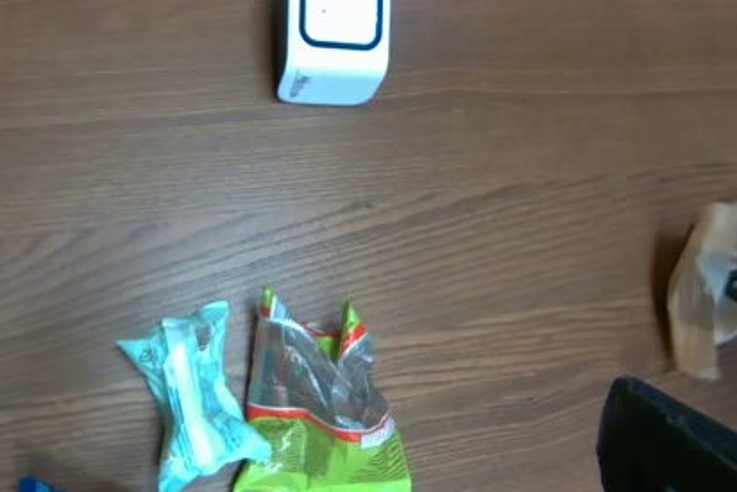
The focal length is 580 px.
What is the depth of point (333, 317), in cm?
48.9
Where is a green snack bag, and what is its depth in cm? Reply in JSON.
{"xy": [331, 476], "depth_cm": 42.7}
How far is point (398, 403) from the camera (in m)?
0.482
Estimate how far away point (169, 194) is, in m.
0.483
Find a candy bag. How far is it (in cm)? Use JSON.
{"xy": [177, 355], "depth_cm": 40.6}
